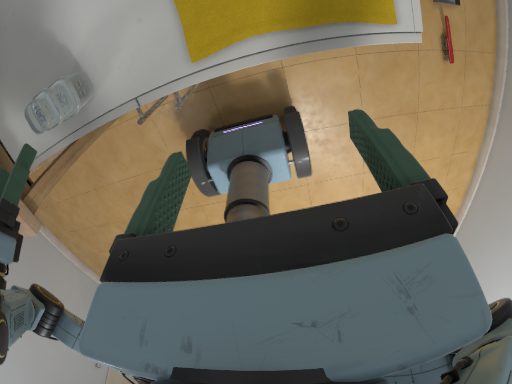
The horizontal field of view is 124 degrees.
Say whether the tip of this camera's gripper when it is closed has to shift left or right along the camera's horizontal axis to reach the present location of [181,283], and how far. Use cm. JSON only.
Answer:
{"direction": "left", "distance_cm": 2.5}

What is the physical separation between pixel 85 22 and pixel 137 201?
158.6cm

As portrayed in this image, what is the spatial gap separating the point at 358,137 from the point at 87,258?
3.215 m

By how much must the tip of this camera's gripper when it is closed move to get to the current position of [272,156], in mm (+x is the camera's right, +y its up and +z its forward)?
(62, 113, 807)

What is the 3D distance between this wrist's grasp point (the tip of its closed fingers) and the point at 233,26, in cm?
24.2

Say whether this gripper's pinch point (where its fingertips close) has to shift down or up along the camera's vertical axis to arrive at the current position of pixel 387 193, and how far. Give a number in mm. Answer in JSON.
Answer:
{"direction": "down", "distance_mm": 32}

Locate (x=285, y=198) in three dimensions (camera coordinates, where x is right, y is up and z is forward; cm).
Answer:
(20.2, -4.5, 161.2)

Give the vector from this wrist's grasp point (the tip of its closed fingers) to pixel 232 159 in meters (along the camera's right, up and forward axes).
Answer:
(-0.104, 0.104, 0.832)

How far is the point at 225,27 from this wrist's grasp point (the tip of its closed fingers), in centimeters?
24.4

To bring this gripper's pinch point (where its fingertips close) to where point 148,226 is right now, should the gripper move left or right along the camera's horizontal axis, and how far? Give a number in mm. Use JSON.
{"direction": "left", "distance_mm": 57}

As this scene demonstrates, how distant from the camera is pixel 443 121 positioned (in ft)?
3.773

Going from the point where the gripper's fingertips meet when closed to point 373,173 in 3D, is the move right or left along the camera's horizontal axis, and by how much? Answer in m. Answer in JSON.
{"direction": "right", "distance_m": 0.055}

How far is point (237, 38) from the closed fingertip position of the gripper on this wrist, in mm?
235

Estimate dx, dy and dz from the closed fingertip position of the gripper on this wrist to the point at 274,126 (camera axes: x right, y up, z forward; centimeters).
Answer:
(7.5, 25.4, 85.6)

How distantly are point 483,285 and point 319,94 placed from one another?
7.127 ft

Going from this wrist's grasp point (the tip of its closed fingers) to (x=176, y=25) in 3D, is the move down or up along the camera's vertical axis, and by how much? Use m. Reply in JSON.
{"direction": "up", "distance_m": 0.213}

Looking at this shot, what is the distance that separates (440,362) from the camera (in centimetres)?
16.7

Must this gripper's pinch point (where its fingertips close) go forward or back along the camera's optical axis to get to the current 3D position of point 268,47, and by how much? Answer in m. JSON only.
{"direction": "forward", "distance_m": 0.151}

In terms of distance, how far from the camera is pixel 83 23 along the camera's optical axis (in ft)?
0.808

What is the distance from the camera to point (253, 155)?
95.1 cm
